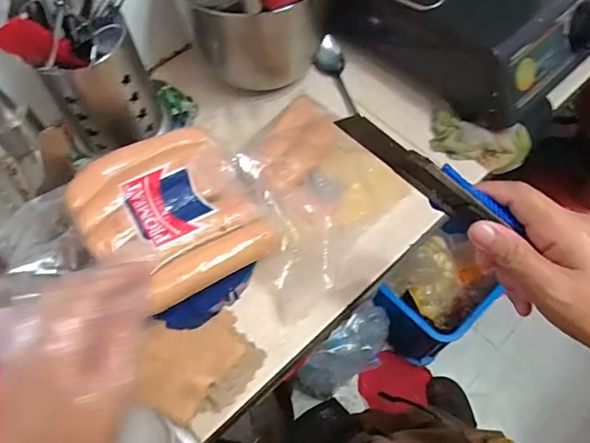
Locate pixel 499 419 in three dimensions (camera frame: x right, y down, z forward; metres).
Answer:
(0.637, 0.615, 1.388)

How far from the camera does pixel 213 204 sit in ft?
1.359

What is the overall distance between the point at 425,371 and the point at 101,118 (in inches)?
42.06

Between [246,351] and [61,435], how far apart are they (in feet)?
0.673

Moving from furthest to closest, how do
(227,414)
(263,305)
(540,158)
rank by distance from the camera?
(540,158) > (263,305) > (227,414)

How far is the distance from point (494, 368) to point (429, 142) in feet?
3.670

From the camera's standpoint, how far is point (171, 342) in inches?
16.25

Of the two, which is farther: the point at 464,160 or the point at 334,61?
the point at 334,61

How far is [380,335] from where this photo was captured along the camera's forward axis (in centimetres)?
95.5

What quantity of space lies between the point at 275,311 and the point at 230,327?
4.5 centimetres

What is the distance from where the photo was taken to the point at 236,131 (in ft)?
1.714

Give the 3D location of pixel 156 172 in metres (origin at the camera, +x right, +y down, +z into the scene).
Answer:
(-0.132, -0.046, 0.423)

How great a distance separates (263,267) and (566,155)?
0.812m

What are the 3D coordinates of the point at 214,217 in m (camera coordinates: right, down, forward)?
(-0.073, -0.004, 0.408)

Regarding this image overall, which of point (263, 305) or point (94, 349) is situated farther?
point (263, 305)

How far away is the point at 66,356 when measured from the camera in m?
0.230

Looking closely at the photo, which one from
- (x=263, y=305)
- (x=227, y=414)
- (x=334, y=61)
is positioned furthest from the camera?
(x=334, y=61)

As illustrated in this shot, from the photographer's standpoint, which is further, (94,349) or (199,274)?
(199,274)

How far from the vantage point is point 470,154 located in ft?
1.638

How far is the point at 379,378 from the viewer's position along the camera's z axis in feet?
3.980

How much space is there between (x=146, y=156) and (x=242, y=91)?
0.180 metres

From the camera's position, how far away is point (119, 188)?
41.1cm

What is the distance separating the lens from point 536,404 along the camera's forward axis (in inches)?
52.51
